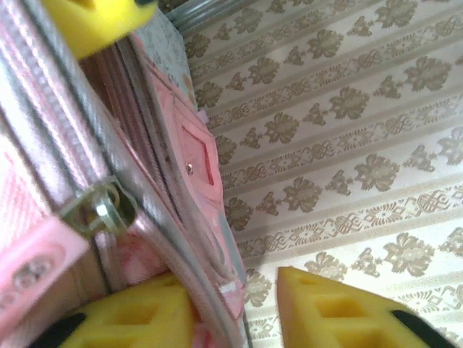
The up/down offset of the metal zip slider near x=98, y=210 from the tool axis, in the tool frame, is 4.6 cm up.
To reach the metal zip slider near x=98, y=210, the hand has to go left.
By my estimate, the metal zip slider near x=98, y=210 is 4.8 cm from the camera.
